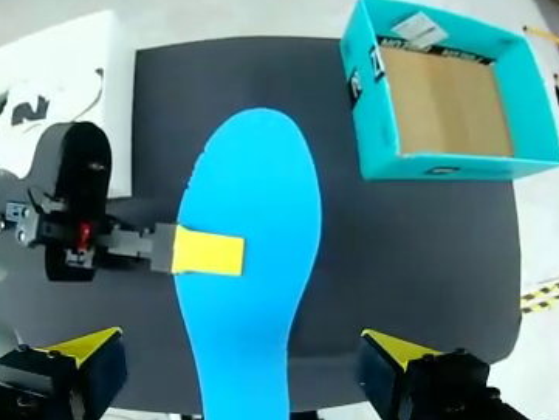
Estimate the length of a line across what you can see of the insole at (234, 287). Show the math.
Real size ~ 7.7 cm
Endpoints: (175, 282), (302, 293)
Size in pixels = sqrt((302 - 175)**2 + (293 - 282)**2) = 127 px
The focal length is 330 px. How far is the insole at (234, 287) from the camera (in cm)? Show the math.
Depth = focal length * real size / size in pixels = 330 * 7.7 / 127 = 20.0 cm
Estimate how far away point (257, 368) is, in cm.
19.4
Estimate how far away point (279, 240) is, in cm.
19.4
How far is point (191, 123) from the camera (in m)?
0.57
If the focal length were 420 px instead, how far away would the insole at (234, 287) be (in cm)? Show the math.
Depth = focal length * real size / size in pixels = 420 * 7.7 / 127 = 25.5 cm
